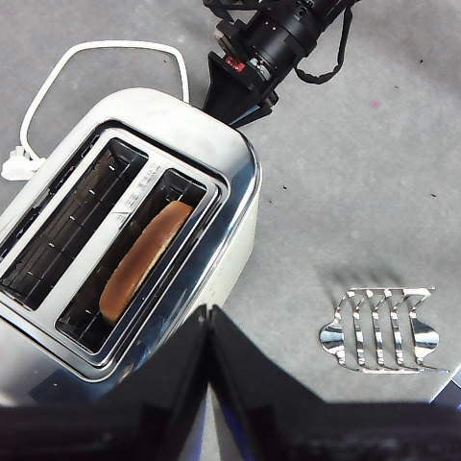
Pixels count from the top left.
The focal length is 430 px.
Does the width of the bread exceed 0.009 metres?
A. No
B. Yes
B.
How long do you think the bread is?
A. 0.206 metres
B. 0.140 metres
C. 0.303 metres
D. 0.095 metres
D.
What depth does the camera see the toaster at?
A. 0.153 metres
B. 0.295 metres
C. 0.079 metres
B.
